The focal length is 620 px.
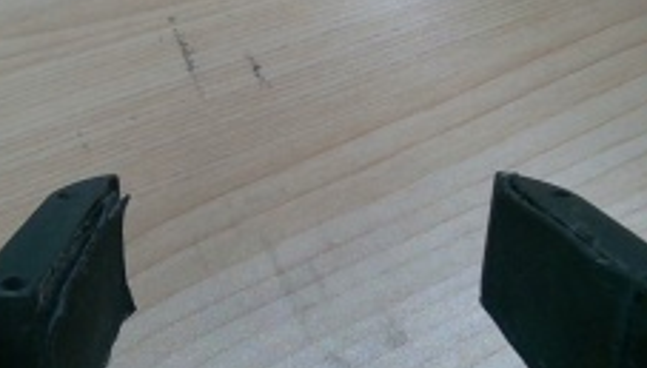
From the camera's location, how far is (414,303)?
165 mm

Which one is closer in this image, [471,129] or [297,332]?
[297,332]

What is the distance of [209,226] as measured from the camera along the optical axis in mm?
177

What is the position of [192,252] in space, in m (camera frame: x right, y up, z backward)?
(-0.037, -0.019, -0.173)

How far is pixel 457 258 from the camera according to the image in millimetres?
171

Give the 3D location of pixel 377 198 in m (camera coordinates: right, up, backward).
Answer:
(0.015, -0.004, -0.182)

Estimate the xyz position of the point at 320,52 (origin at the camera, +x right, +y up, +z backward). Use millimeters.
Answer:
(-2, 45, -212)

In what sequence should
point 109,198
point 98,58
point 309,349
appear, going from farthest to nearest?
point 98,58, point 309,349, point 109,198

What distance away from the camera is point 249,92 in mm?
203

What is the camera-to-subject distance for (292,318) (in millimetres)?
162

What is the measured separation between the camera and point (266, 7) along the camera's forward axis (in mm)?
224

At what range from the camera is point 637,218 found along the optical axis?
0.582 feet

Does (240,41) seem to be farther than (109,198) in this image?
Yes

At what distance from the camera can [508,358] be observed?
15.7 centimetres

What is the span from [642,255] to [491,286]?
0.036 metres

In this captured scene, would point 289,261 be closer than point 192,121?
Yes

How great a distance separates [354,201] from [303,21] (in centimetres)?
7.5

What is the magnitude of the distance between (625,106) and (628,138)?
1.2 centimetres

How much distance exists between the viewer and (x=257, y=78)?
0.206m

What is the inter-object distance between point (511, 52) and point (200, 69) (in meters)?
0.102

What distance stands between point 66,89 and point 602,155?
0.559 feet

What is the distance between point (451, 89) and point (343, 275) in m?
0.073

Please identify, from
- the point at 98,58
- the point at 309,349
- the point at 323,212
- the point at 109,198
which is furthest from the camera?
the point at 98,58
